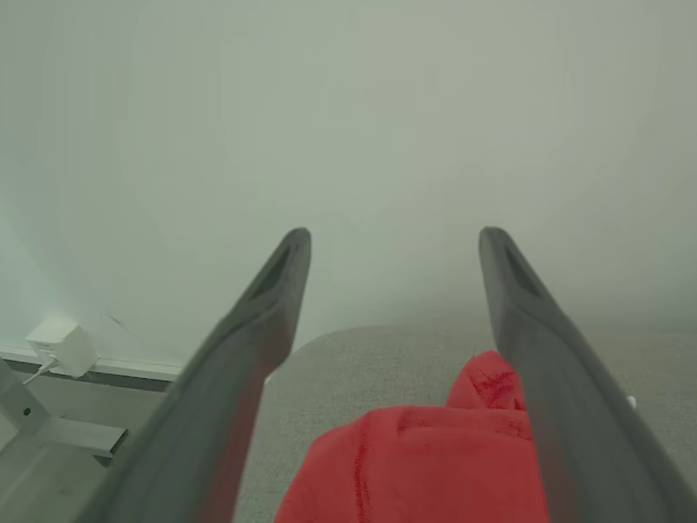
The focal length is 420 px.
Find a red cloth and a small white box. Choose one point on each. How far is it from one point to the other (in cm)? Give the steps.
Red cloth: at (421, 464), depth: about 22.2 cm
Small white box: at (60, 343), depth: about 72.2 cm
Gap in the image plane: about 61.0 cm
Depth gap = 72.2 - 22.2 = 50.0 cm
Straight-line distance = sqrt(gap in the image plane^2 + depth gap^2) = sqrt(61.0^2 + 50.0^2) = 78.9 cm
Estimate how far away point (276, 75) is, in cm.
44.2
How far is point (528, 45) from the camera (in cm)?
37.7
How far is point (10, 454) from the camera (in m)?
0.654
